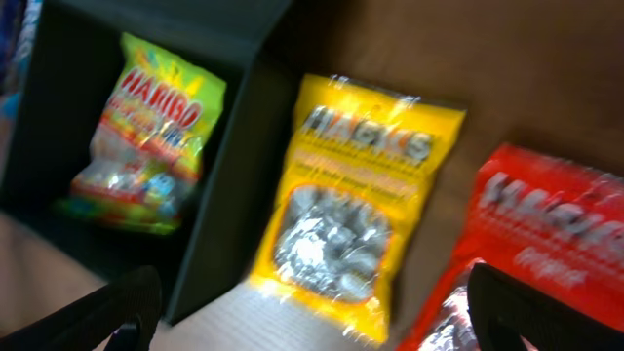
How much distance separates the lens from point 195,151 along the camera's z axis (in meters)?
0.254

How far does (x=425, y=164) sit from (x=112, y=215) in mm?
265

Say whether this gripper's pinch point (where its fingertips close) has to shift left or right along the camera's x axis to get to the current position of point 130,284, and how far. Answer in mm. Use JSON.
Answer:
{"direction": "left", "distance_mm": 46}

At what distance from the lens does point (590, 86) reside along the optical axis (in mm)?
192

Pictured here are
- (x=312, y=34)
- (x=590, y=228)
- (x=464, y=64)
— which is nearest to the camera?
(x=590, y=228)

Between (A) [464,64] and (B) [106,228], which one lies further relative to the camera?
(B) [106,228]

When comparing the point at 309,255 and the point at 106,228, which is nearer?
the point at 309,255

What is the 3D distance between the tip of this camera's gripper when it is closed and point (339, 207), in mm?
126

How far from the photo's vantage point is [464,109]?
215mm

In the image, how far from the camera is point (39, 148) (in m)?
0.271

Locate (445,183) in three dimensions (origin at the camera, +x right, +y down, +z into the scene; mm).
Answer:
(94, 7, 219)

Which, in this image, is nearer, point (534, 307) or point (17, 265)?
point (534, 307)

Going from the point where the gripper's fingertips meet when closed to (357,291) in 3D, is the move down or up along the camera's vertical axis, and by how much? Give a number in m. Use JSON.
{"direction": "down", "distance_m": 0.045}

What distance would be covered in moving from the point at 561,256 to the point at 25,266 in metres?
0.516

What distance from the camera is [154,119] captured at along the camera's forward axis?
0.275 metres

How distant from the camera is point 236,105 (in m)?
0.189

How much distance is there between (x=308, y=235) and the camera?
0.744ft

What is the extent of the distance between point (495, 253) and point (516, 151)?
0.062m

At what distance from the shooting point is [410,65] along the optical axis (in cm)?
22.6

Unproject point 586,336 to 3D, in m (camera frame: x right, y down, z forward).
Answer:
(0.053, 0.031, 0.060)

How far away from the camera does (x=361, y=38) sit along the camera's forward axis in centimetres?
23.7

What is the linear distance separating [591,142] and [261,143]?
0.210 metres

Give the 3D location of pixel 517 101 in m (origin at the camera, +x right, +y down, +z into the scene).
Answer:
(0.136, -0.047, 0.204)

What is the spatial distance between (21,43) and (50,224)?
0.242m

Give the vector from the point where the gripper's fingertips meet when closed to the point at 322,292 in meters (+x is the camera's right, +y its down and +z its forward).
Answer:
(0.010, 0.049, 0.130)

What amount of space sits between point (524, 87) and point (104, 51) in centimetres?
34.4

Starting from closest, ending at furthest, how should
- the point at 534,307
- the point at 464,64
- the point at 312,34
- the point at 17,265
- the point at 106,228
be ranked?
the point at 534,307 → the point at 464,64 → the point at 312,34 → the point at 106,228 → the point at 17,265
